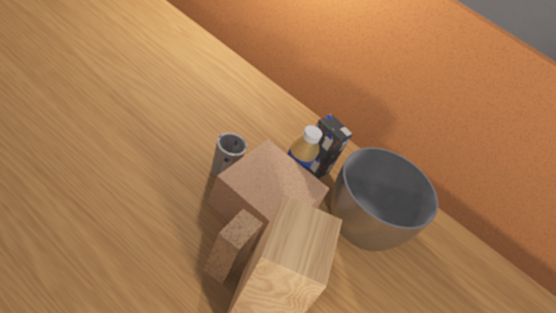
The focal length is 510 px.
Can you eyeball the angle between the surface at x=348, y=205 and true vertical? 3 degrees
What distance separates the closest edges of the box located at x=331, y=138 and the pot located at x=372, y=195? 0.028 metres
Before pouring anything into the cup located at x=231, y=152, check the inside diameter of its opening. 0.045 metres
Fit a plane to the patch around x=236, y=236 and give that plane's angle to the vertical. 90 degrees
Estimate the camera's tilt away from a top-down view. 46 degrees
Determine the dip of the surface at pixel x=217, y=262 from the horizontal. 90 degrees
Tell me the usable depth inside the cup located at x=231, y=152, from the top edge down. 0.069 metres
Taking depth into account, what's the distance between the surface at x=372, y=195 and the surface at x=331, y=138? 0.154 metres
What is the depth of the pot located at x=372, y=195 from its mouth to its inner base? 0.101 metres
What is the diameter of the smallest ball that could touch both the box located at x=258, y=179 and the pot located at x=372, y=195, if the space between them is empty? 0.013 metres
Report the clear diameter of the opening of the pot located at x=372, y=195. 0.165 metres
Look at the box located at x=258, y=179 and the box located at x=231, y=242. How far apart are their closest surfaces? 0.032 metres
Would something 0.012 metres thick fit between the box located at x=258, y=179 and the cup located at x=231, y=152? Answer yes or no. no
